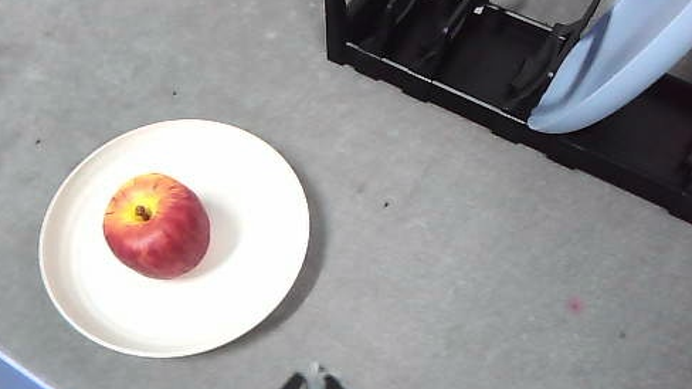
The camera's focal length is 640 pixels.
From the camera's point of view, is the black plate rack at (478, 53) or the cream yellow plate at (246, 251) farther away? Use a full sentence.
Between the cream yellow plate at (246, 251) and the black plate rack at (478, 53), the more distant from the lens is the black plate rack.
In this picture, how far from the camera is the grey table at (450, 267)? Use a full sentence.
The estimated depth of the grey table at (450, 267) from the camera is 485 millimeters.
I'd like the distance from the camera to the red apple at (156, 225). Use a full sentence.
The depth of the red apple at (156, 225) is 431 millimeters.
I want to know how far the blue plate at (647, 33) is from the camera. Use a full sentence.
The distance between the lens and the blue plate at (647, 33) is 400 millimeters.
